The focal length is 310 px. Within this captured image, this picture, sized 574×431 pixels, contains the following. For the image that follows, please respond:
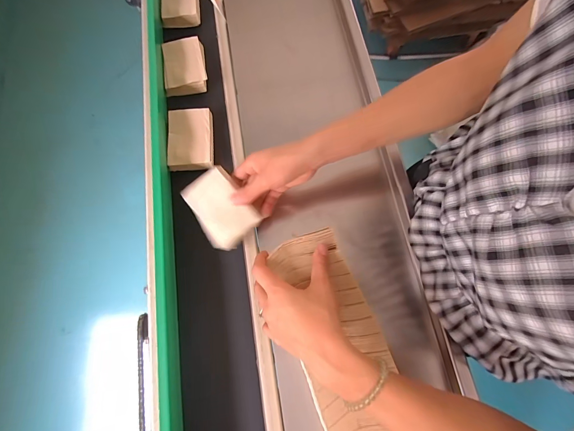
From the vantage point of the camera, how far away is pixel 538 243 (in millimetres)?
215

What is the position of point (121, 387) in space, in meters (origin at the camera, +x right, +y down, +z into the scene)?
(-0.948, 0.982, 1.749)

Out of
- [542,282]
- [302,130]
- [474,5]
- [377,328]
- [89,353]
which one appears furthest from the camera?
[89,353]

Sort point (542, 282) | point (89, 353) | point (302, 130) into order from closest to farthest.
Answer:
point (542, 282) < point (302, 130) < point (89, 353)

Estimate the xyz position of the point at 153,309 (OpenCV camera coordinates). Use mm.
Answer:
(-196, 138, 446)

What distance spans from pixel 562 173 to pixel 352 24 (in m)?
0.853

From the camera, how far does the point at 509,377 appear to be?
40.2cm

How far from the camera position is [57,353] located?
61.51 inches

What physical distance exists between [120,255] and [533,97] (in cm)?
197.5

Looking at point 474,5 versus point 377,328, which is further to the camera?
point 474,5

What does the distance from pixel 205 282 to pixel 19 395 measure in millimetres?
1375

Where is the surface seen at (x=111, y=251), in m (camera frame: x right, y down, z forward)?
(-1.022, 0.210, 1.745)

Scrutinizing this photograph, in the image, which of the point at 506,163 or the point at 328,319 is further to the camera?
the point at 328,319

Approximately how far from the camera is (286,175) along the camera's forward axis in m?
0.397

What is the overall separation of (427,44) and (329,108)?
1.027 m

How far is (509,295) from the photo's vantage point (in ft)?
0.782

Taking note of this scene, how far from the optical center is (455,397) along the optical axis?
0.306 metres

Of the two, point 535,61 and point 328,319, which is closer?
point 535,61

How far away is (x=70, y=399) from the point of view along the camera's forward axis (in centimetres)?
154.7

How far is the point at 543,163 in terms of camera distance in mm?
220

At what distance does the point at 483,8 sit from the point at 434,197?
1.547 m

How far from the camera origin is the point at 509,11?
1430 mm

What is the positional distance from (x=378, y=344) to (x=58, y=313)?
180.8 cm
